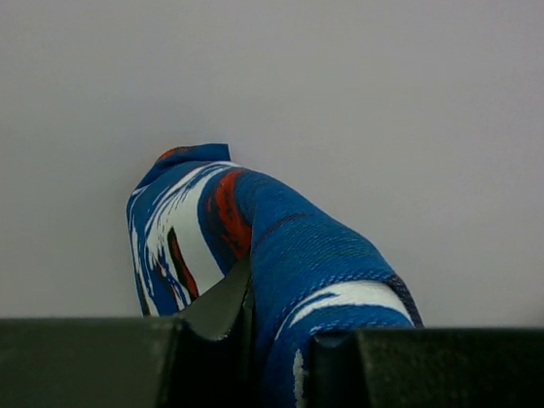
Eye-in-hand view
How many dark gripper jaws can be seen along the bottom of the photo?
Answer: Two jaws
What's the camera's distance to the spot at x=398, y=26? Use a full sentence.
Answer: The spot at x=398, y=26 lies at roughly 296 mm from the camera.
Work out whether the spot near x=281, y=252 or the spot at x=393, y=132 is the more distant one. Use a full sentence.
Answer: Of the spot near x=281, y=252 and the spot at x=393, y=132, the one sitting further away is the spot at x=393, y=132.
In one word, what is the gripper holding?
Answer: Cloth
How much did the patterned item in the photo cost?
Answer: Can't tell from the photo.
